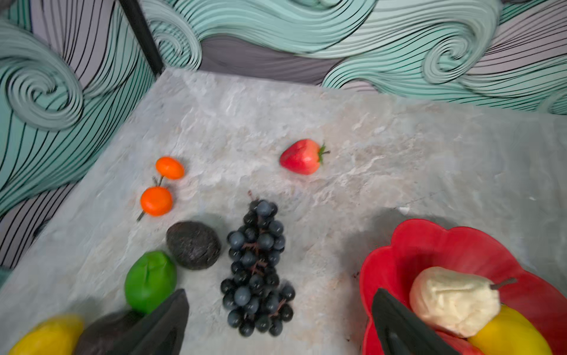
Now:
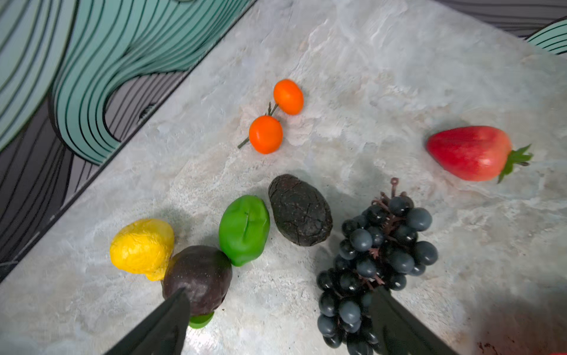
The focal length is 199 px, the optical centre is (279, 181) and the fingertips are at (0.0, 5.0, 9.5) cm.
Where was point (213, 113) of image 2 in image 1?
[108, 203]
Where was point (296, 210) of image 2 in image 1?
[184, 242]
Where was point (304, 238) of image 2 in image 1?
[197, 260]
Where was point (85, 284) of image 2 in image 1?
out of view
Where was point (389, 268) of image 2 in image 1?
[266, 251]
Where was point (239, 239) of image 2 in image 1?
[142, 288]
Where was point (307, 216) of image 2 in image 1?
[193, 243]
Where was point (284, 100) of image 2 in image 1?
[165, 171]
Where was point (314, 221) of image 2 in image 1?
[199, 244]
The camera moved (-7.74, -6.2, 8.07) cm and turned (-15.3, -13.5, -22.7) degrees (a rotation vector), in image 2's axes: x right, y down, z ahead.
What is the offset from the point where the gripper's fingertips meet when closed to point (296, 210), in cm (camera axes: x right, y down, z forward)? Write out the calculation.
Match in image 1: (184, 242)
Lens distortion: small
With the camera's turn undone = (184, 242) rotated by (15.3, 13.5, 22.7) degrees = (233, 157)
Disparity in x = 233 - 296 = -63 px
Pixels from centre = 233 - 279 = -46 px
Depth = (focal length × move right - pixels from centre × move ahead) / disparity = (199 × (-7.74) - (-46) × 8.07) / (-63) = (-1540.26 - (-371.22)) / (-63) = -1169.04 / (-63) = 18.6 cm
Right of the camera = (x - centre x) × depth / focal length = (296 - 279) × 18.6 / 199 = 1.6 cm
Down from the camera = (y - centre y) × depth / focal length = (210 - 181) × 18.6 / 199 = 2.7 cm
Offset = (right, down, depth) - fingertips = (1.6, 2.7, 18.6) - (0.0, 5.0, 9.5) = (1.6, -2.3, 9.1) cm
Between the fingers? no
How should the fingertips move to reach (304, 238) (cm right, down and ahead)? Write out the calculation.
Match in image 1: (197, 260)
Lens distortion: small
With the camera's turn undone = (197, 260) rotated by (15.3, 13.5, 22.7) degrees = (238, 177)
Disparity in x = 238 - 304 = -66 px
Pixels from centre = 238 - 279 = -41 px
Depth = (focal length × move right - pixels from centre × move ahead) / disparity = (199 × (-7.74) - (-41) × 8.07) / (-66) = (-1540.26 - (-330.87)) / (-66) = -1209.39 / (-66) = 18.3 cm
Right of the camera ≈ 2.3 cm
Down from the camera ≈ 4.9 cm
Offset = (right, down, depth) - fingertips = (2.3, 4.9, 18.3) - (0.0, 5.0, 9.5) = (2.3, -0.1, 8.8) cm
Between the fingers? no
